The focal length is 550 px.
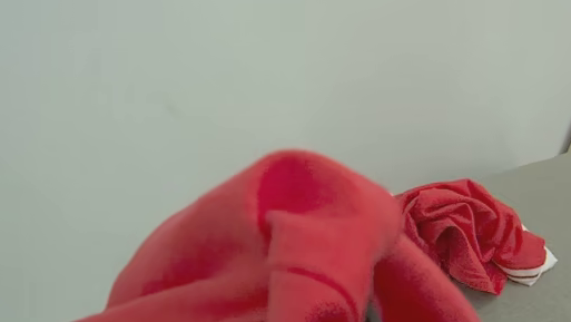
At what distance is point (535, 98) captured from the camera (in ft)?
4.87

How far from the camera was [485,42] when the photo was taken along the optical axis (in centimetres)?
122.5

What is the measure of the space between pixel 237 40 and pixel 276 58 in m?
0.08

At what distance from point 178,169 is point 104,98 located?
0.526ft

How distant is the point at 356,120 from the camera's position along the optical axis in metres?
1.05

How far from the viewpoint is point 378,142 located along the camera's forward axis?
1.11m

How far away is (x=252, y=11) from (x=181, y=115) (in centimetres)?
17.8

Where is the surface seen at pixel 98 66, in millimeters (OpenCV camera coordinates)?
(-228, -114, 697)

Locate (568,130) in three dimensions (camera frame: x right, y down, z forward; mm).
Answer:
(905, -97, 1722)

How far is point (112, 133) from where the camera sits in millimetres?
738

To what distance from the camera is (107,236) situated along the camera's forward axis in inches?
30.95

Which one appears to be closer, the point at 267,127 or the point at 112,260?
the point at 112,260

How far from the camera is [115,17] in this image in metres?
0.69

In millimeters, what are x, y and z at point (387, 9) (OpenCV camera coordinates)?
(181, -262, 990)

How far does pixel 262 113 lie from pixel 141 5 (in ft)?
0.85

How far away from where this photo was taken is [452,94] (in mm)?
1214

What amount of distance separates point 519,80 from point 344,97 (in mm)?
625

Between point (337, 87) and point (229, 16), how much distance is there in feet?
0.86

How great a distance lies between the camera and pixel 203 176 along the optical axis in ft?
2.78
